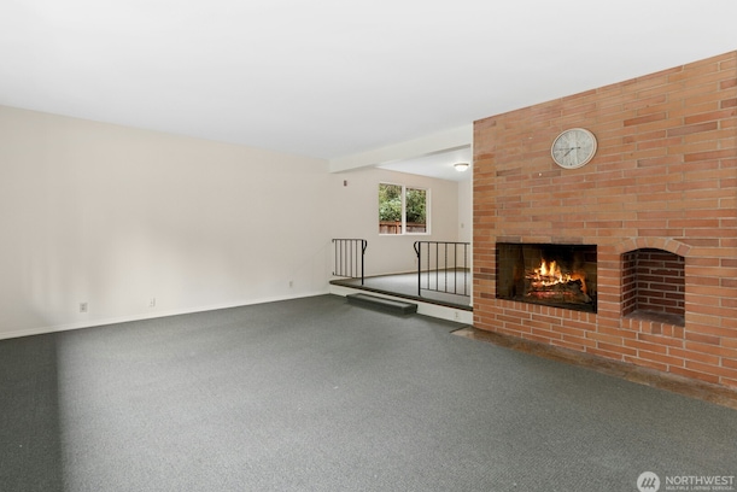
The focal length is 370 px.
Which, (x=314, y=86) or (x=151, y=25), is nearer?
(x=151, y=25)

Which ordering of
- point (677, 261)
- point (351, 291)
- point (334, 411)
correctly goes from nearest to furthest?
point (334, 411) → point (677, 261) → point (351, 291)

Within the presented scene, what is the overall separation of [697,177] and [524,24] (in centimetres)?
180

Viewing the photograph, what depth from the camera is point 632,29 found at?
2.42 m

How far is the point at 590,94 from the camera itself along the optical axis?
338cm

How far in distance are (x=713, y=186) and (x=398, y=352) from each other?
2.77 metres

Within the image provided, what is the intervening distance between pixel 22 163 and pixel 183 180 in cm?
162

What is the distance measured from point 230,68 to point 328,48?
34.5 inches

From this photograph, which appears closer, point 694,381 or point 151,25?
point 151,25

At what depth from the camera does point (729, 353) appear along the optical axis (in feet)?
8.87

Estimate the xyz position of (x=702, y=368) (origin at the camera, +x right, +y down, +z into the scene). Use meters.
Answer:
(2.50, 0.92, 2.81)

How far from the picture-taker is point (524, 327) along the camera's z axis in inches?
153

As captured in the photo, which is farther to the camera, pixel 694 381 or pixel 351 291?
pixel 351 291

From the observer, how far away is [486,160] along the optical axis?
419 cm

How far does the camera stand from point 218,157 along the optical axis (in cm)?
526

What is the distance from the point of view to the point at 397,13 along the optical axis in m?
2.24

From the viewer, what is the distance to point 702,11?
2.23m

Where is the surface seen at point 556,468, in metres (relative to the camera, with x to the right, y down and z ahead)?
(0.88, 1.04, 1.75)

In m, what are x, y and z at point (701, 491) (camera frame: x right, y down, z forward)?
(1.44, 1.06, 1.62)

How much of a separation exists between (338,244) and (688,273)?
5008mm

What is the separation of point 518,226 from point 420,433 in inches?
103

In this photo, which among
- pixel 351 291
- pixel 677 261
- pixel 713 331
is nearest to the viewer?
pixel 713 331

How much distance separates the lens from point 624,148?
125 inches
